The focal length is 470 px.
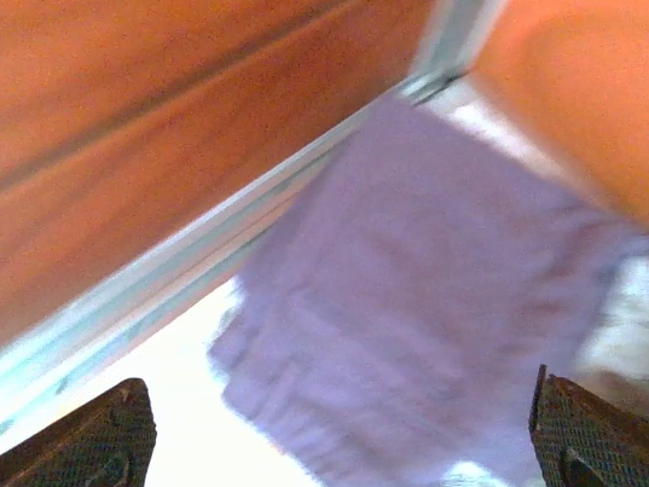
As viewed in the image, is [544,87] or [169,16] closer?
[169,16]

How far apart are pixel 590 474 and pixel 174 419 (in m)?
0.29

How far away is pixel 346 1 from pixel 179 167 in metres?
0.16

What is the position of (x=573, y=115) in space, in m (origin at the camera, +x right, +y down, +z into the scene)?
(0.234, -0.120, 0.433)

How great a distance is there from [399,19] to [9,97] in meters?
0.31

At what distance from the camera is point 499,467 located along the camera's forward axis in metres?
0.32

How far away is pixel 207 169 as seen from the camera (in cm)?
36.3

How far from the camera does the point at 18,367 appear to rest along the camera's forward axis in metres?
0.33

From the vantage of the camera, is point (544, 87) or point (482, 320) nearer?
point (482, 320)

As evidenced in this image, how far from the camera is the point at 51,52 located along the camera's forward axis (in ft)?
0.66

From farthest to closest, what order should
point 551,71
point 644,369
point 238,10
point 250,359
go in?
point 551,71 → point 644,369 → point 250,359 → point 238,10

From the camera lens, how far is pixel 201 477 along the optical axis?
30.3 cm

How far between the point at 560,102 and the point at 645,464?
0.45 m

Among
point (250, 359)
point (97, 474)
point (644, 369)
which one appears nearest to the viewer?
point (97, 474)

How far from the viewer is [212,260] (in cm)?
36.6

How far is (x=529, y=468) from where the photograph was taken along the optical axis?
0.33m

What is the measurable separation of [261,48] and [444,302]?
215mm

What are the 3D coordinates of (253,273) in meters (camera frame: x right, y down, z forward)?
(-0.052, 0.022, 0.350)

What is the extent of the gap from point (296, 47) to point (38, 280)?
234mm

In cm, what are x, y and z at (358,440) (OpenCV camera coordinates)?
(2.2, 12.8, 30.7)

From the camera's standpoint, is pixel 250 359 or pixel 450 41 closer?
pixel 250 359

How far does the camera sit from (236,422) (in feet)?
1.05

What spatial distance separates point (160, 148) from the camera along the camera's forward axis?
0.996 feet
